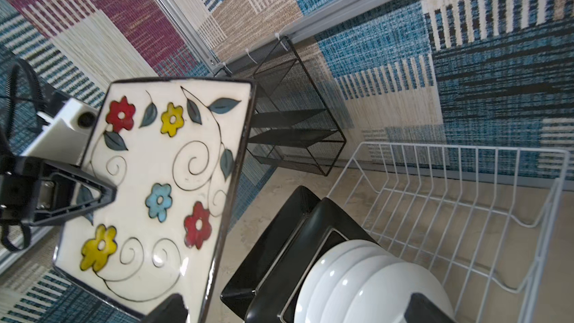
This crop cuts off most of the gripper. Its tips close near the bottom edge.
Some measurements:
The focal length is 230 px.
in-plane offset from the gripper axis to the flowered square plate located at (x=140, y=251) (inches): 6 left, 3 down
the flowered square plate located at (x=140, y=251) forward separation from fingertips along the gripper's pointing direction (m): 0.11
